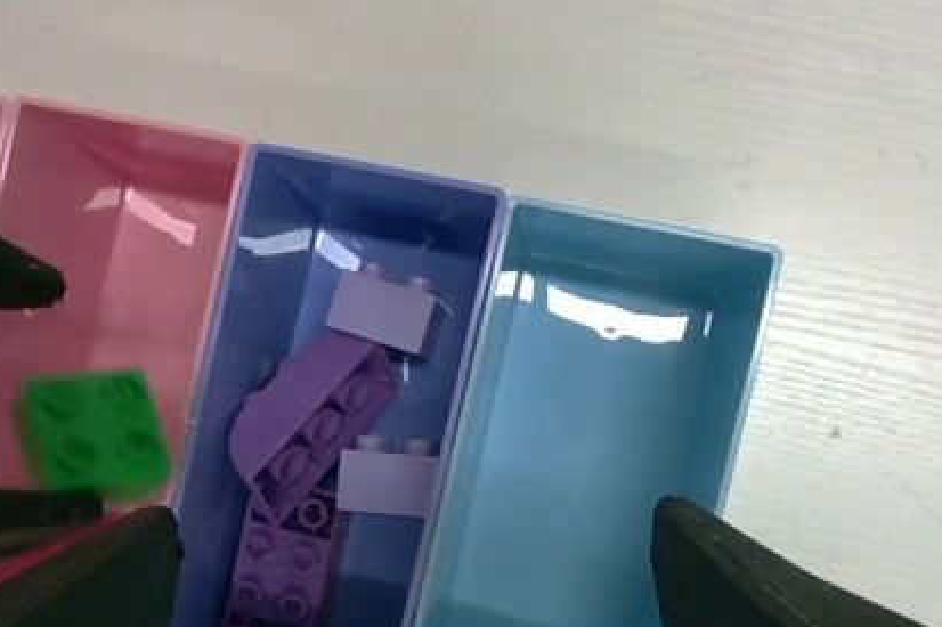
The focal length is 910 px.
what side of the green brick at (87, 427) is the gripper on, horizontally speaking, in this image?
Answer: right
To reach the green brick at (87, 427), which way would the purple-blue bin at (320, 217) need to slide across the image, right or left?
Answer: left
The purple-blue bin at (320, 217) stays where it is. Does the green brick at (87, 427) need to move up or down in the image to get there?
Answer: up
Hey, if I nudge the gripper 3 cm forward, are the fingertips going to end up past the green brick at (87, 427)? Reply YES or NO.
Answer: NO
